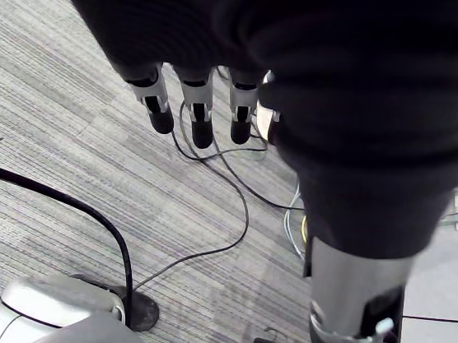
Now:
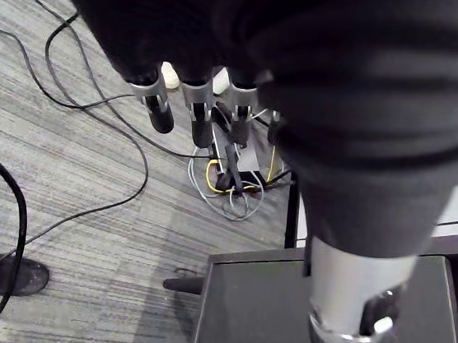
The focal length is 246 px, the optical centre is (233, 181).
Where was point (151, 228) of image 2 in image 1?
[247, 278]
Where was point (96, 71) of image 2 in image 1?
[214, 127]
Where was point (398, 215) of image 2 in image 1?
on the gripper
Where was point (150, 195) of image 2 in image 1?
[248, 244]
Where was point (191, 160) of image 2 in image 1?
[288, 212]
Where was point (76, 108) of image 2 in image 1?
[196, 160]
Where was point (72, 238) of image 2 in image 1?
[180, 279]
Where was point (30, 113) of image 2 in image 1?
[163, 163]
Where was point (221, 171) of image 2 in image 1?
hidden
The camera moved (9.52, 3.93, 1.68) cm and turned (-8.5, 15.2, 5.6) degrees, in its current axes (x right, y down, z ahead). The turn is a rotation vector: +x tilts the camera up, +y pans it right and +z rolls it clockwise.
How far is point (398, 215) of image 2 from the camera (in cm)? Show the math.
In image 1: it moves with the camera, so can't triangulate
Depth by eye: about 5.2 cm
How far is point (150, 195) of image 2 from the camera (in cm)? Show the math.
In image 1: (248, 244)
Lens distortion: small
Corrected for the turn = (248, 244) rotated by (8.5, -15.2, -5.6) degrees = (187, 208)
Disparity in x = 187 - 150 = 37 px
Pixels from centre = 187 - 233 = -46 px
Depth = (focal length * move right - pixels from centre * move ahead) / disparity = (246 * 9.52 - (-46) * 1.68) / 37 = (2341.92 - (-77.28)) / 37 = 2419.2 / 37 = 65.4 cm
